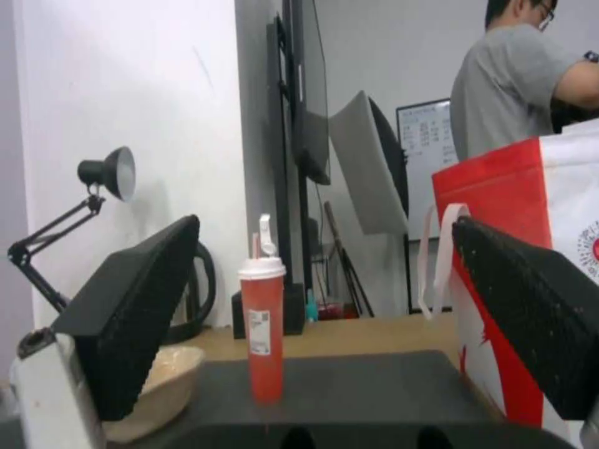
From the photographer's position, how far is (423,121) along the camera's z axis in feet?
8.848

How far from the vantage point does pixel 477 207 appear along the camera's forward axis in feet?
1.247

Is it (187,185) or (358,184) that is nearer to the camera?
(187,185)

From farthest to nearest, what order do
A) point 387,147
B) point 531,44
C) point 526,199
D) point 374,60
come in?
1. point 374,60
2. point 387,147
3. point 531,44
4. point 526,199

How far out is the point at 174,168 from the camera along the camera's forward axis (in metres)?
1.026

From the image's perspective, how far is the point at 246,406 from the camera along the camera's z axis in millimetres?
535

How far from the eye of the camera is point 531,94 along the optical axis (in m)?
0.996

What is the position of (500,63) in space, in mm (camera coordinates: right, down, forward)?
(706, -424, 1062)

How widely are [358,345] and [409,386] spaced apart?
203 mm

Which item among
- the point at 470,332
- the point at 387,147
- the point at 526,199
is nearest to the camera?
the point at 526,199

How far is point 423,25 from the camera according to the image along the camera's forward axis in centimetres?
290.9

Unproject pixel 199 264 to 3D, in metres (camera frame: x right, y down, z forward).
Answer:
(-0.334, 0.101, 1.002)

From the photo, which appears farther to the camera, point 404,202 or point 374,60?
point 374,60

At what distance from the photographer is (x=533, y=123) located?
3.426 ft

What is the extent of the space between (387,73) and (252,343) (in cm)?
291.1

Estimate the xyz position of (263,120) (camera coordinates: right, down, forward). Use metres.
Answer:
(-0.148, -0.309, 1.208)

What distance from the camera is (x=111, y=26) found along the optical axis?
1048 mm

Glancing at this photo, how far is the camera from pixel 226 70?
993mm

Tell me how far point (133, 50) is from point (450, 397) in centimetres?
118.9

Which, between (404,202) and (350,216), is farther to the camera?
(350,216)

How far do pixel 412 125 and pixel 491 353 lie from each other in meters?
2.551

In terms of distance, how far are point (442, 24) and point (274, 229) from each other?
2.648 m

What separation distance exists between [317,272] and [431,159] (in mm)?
1431
